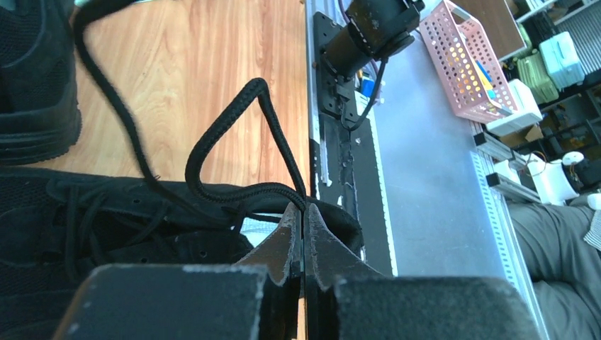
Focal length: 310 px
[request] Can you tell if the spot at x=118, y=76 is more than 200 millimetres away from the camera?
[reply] Yep
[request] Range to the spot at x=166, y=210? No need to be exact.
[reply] ~168 millimetres
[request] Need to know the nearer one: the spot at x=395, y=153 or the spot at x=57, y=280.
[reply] The spot at x=57, y=280
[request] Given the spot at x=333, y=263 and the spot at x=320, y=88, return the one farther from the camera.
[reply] The spot at x=320, y=88
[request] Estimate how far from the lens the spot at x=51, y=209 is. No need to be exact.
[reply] ~153 millimetres
